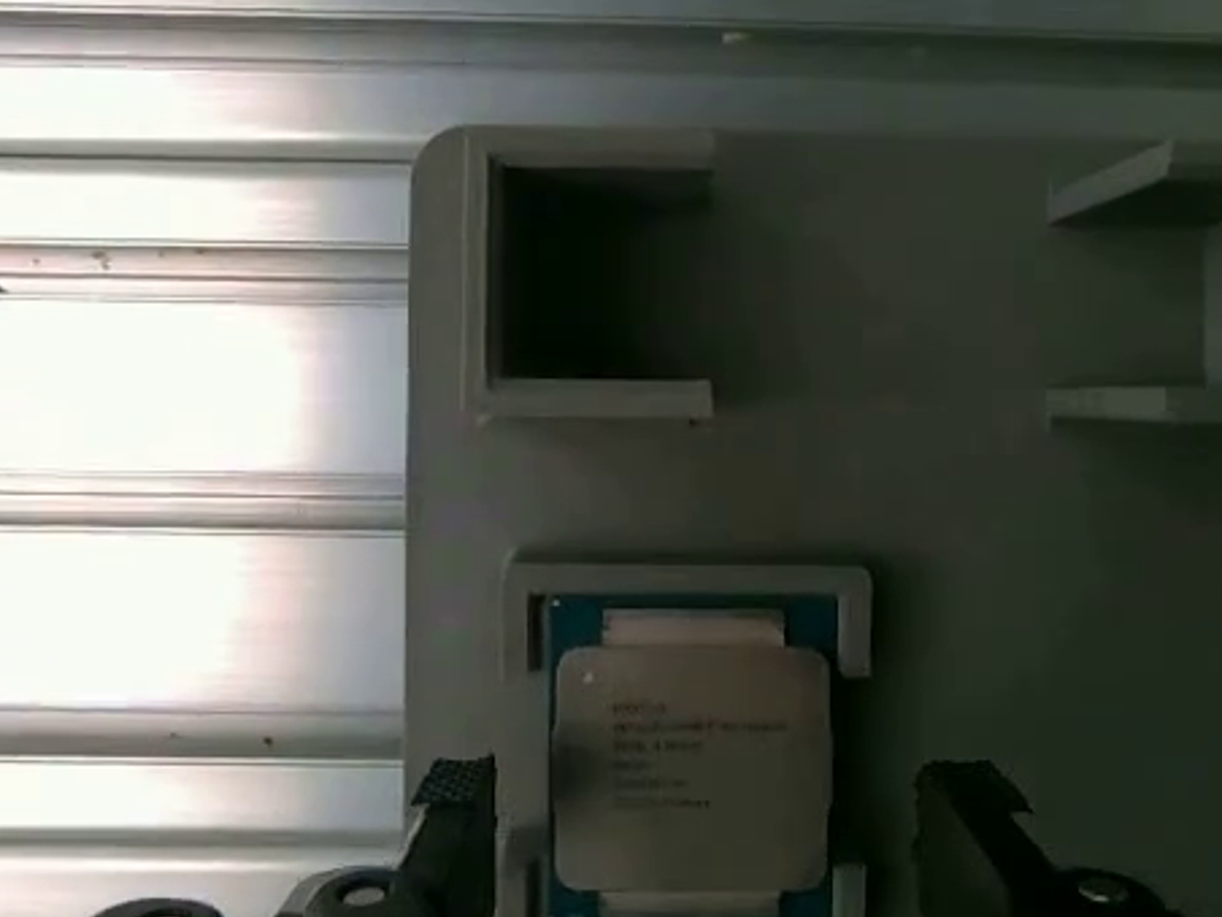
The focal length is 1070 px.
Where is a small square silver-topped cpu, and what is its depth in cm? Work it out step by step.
Position in the image: (690, 753)
Edges: (552, 769), (831, 769)
Span in the image = 831 - 552 = 279 px
Real span ≈ 4.3 cm
Distance = focal length × real span / span in the image = 1070 × 4.3 / 279 = 16.5 cm
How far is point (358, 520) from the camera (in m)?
0.184
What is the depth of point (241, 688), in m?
0.184
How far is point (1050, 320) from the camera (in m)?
0.180
